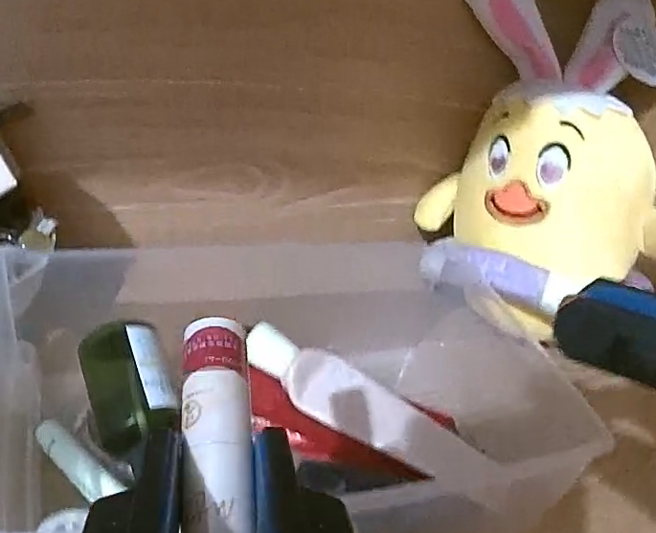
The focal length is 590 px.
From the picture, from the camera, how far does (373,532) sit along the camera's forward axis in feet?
0.646

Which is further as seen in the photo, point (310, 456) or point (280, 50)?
point (280, 50)

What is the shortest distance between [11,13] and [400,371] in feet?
1.037

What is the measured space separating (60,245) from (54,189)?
41mm

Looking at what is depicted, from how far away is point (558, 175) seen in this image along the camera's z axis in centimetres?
34.6

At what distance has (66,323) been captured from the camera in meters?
0.279

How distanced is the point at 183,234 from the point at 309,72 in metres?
0.143

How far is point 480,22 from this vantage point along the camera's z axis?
40.5 cm

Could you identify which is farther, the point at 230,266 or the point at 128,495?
the point at 230,266

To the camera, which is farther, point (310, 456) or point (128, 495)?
point (310, 456)

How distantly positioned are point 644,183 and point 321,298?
0.736 ft

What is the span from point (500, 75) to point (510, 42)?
49 millimetres

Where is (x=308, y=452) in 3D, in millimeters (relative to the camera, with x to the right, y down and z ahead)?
(-7, 84, 259)

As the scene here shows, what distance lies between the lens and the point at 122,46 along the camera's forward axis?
12.60 inches

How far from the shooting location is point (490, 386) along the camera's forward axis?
0.311 meters

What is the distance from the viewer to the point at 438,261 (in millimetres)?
348

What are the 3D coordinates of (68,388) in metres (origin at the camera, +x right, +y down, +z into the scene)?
(-0.135, 0.064, 0.283)

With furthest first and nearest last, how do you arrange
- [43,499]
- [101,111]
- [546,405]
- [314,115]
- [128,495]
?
[314,115]
[101,111]
[546,405]
[43,499]
[128,495]

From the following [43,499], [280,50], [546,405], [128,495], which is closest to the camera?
[128,495]

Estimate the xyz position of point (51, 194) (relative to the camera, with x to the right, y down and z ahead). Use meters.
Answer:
(-0.176, -0.048, 0.347)

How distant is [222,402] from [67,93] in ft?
0.904

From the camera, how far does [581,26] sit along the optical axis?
1.439ft

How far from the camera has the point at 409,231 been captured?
484 mm
